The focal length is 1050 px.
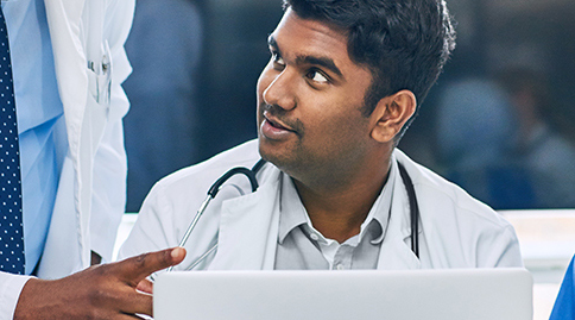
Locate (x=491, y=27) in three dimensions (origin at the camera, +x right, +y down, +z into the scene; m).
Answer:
(0.50, -0.32, 2.53)

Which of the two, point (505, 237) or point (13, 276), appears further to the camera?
point (505, 237)

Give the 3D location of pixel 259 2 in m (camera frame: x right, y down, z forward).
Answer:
(-0.07, -0.38, 2.55)

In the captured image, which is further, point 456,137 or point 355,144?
point 456,137

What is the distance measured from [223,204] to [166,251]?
539 millimetres

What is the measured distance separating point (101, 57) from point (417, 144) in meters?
0.82

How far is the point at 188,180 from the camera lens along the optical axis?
2.01 metres

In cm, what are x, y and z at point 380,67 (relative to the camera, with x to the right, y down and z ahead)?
(18, -17, 197)

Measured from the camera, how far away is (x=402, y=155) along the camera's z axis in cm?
207

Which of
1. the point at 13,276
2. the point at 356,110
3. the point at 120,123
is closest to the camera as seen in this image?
the point at 13,276

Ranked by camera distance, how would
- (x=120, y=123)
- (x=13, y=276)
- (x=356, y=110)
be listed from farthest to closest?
(x=120, y=123)
(x=356, y=110)
(x=13, y=276)

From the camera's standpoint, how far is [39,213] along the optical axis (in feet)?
6.55

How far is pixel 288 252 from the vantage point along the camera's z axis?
199cm

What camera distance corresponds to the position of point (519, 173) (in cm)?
253

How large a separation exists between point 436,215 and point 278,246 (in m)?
0.30

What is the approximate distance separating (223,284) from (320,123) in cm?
78

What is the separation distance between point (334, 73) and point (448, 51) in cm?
34

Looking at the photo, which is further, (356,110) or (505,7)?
(505,7)

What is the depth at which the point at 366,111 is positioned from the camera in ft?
6.44

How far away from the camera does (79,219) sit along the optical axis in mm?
1981

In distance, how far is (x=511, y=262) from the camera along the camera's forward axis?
77.0 inches

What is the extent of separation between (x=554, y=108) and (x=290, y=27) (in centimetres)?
87

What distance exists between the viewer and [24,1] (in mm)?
2009
